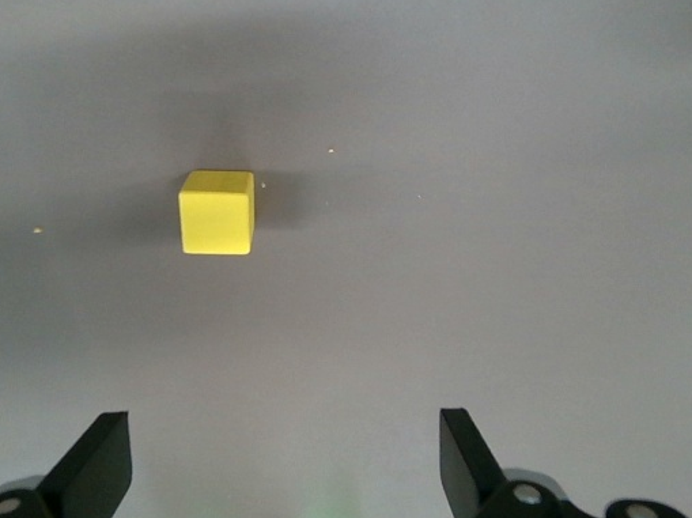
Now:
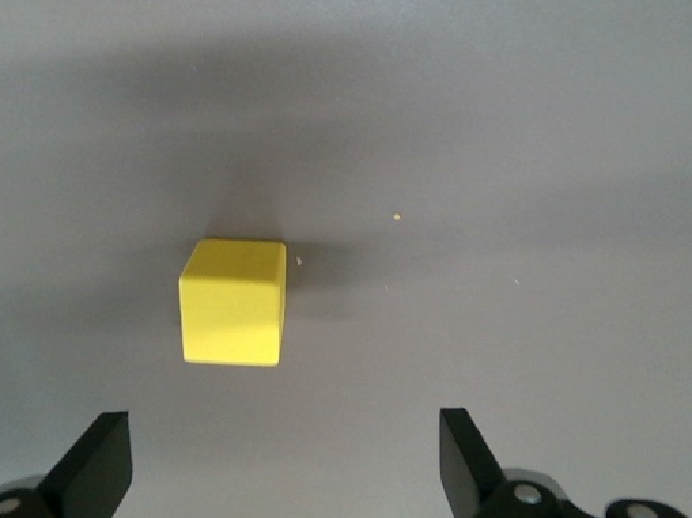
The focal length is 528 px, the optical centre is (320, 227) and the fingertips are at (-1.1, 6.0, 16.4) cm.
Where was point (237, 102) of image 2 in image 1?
[219, 68]
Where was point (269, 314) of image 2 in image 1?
[243, 217]
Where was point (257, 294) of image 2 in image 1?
[234, 202]
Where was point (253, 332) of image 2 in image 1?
[231, 230]
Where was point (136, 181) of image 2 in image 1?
[144, 129]
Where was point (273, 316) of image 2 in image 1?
[245, 218]
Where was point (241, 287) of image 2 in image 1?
[222, 198]
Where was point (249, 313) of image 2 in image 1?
[228, 216]
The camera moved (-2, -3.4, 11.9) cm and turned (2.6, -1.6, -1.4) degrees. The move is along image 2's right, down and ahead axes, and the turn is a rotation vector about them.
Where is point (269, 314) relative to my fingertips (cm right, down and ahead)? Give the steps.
Same point in image 1: (243, 217)
Lens distortion: small
With the camera's turn undone = (243, 217) rotated by (-2.6, 1.6, 1.4) degrees = (258, 239)
Parallax in y = 239 − 314 = -75 px
Pixels from centre = 239 − 227 = 12 px
Depth = (focal length × move down − pixels from centre × move ahead) ÷ parallax = (528 × (-3.4) − 12 × 11.9) ÷ (-75) = (-1795.2 − 142.8) ÷ (-75) = -1938 ÷ (-75) = 25.8 cm
Right of the camera = (x − centre x) × depth ÷ focal length = (269 − 320) × 25.8 ÷ 528 = -2.5 cm
Down from the camera = (y − centre y) × depth ÷ focal length = (314 − 227) × 25.8 ÷ 528 = 4.3 cm
Offset = (right, down, depth) − fingertips = (-2.5, 4.3, 25.8) − (-1.1, 6.0, 16.4) = (-1.4, -1.7, 9.4) cm
Is that point where the fingertips would close? no
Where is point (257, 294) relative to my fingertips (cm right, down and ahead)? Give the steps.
Same point in image 1: (234, 202)
Lens distortion: small
With the camera's turn undone = (234, 202) rotated by (-2.6, 1.6, 1.4) degrees = (250, 224)
Parallax in y = 224 − 294 = -70 px
Pixels from centre = 224 − 227 = -3 px
Depth = (focal length × move down − pixels from centre × move ahead) ÷ parallax = (528 × (-3.4) − (-3) × 11.9) ÷ (-70) = (-1795.2 − (-35.7)) ÷ (-70) = -1759.5 ÷ (-70) = 25.1 cm
Right of the camera = (x − centre x) × depth ÷ focal length = (257 − 320) × 25.1 ÷ 528 = -3.0 cm
Down from the camera = (y − centre y) × depth ÷ focal length = (294 − 227) × 25.1 ÷ 528 = 3.2 cm
Offset = (right, down, depth) − fingertips = (-3.0, 3.2, 25.1) − (-1.1, 6.0, 16.4) = (-1.9, -2.8, 8.7) cm
Is that point where the fingertips would close? no
